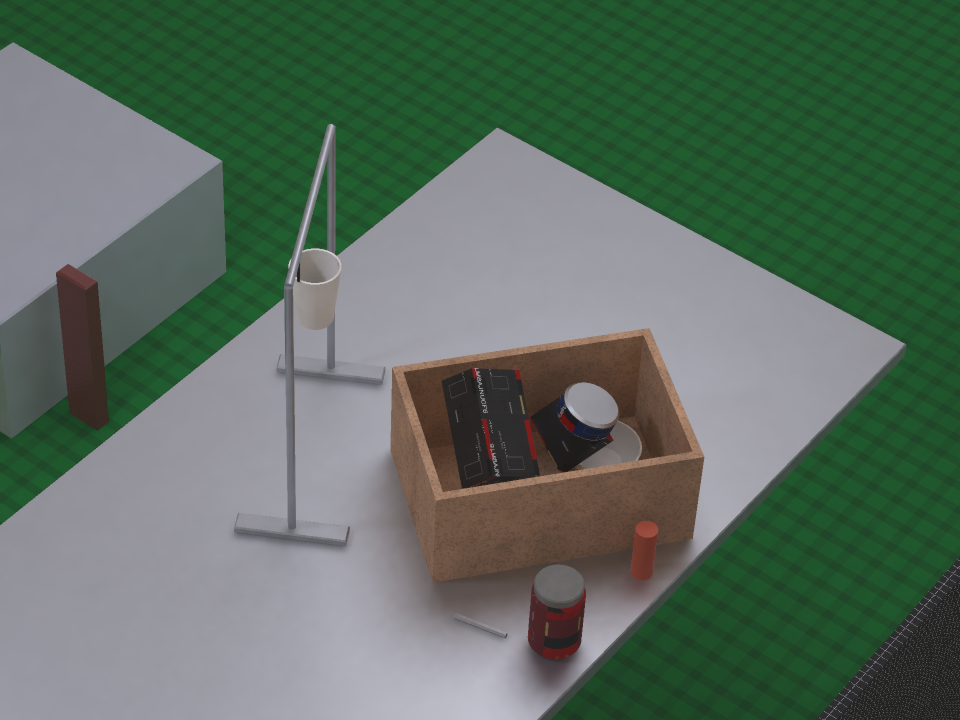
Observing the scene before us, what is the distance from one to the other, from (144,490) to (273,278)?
159.8cm

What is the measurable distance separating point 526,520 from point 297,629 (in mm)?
347

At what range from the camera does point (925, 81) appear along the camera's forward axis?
594.2cm

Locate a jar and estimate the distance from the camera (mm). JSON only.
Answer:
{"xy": [557, 612], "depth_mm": 3588}

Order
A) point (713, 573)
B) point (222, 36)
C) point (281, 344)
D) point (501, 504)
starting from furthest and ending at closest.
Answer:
1. point (222, 36)
2. point (713, 573)
3. point (281, 344)
4. point (501, 504)

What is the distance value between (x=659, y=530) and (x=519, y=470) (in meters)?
0.238

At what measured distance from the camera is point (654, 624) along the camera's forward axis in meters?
4.811

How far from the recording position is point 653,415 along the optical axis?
3.886 m

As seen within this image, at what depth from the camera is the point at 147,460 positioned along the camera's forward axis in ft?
12.775

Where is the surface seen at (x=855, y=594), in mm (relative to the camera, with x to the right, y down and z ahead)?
(679, 424, 4880)

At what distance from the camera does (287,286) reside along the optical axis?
3.473 m

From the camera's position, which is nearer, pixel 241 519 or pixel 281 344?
pixel 241 519

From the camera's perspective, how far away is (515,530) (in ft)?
12.195

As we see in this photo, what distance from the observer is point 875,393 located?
5247mm

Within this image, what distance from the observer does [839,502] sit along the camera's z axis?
198.37 inches

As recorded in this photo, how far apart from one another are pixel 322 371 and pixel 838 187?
196.7cm

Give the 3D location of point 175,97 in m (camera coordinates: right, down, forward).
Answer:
(-0.654, -0.564, 5.801)

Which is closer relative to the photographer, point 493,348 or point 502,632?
point 502,632
